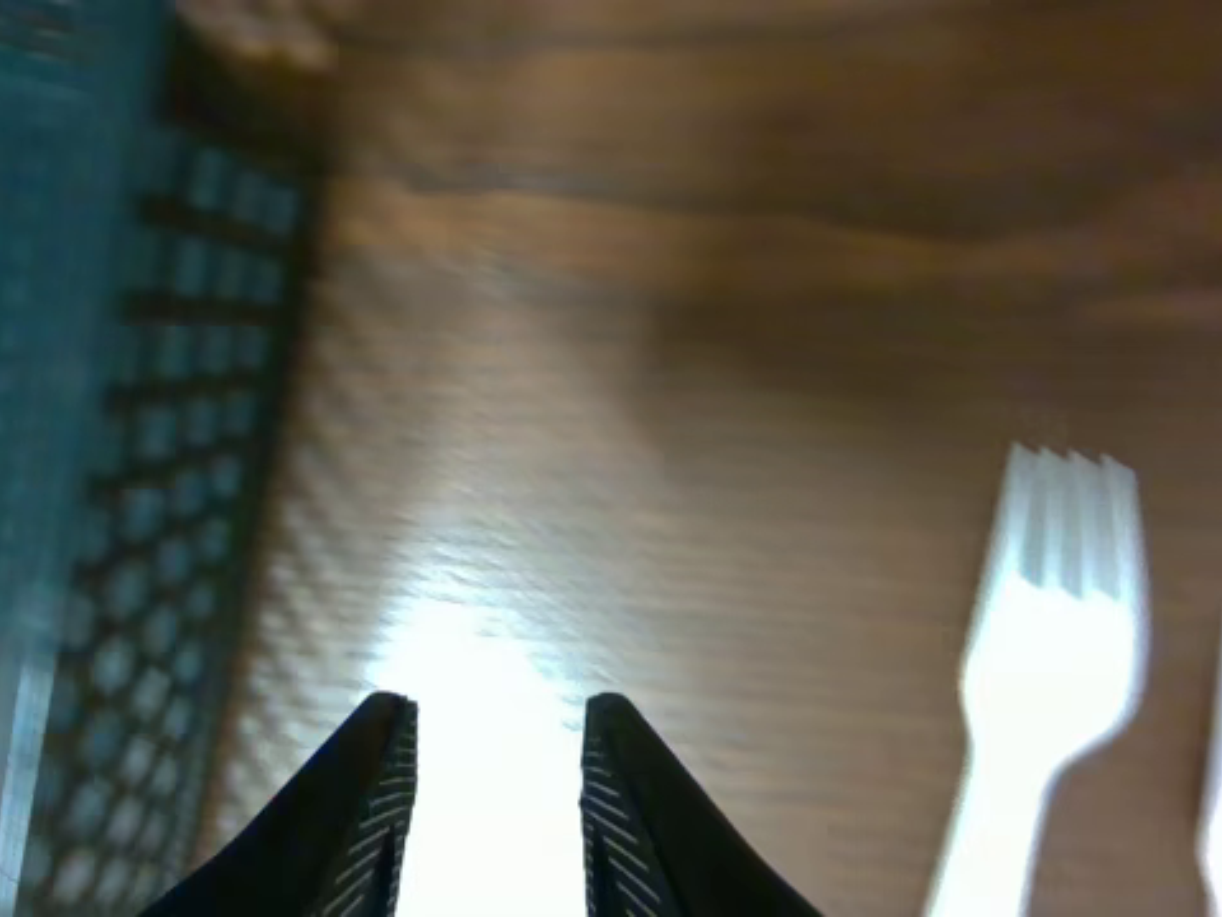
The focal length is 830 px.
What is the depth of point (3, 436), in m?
0.185
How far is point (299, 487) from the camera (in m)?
0.176
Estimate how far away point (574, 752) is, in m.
0.173
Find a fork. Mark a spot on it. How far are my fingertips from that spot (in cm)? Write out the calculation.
Where the fingertips would meet: pixel (492, 758), depth: about 9.5 cm
Fork: pixel (1052, 676), depth: about 15.5 cm
Ahead = object depth - fingertip depth = 15.5 - 9.5 = 6.0 cm
Right of the fingertips: about 10.6 cm
Down from the fingertips: about 0.7 cm
Total distance = sqrt(ahead^2 + right^2 + down^2) = sqrt(6.0^2 + 10.6^2 + 0.7^2) = 12.2 cm
